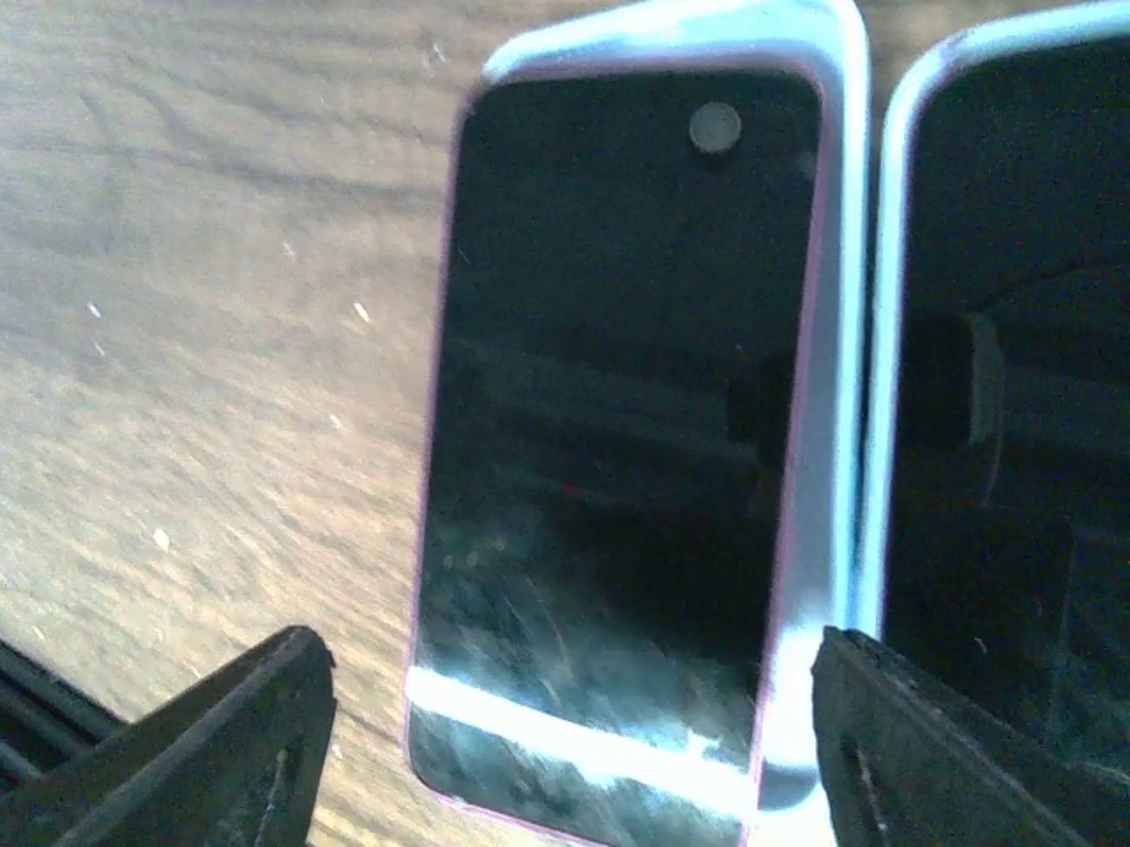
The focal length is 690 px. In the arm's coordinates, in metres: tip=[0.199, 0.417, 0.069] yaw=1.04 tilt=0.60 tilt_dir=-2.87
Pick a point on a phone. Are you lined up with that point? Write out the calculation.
Phone: at (638, 521)
Spot straight below the gripper: (653, 608)
Gap right in the image ≈ -0.003 m
Gap up in the image ≈ 0.015 m
Image right, in the arm's axes = (cos(yaw), sin(yaw)) = (cos(1.04), sin(1.04)) = (0.506, 0.862)
Image up, in the arm's axes = (-sin(yaw), cos(yaw)) = (-0.862, 0.506)
Move = gap right × image right + gap up × image up = -0.003 × (0.506, 0.862) + 0.015 × (-0.862, 0.506) = (-0.014, 0.005) m
Goal = tip + move = (0.199, 0.417) + (-0.014, 0.005) = (0.185, 0.422) m
Distance to move = √((-0.014)² + 0.005²) = 0.015 m
Lined up (within 0.02 m)? 0.015 < 0.02, so yes
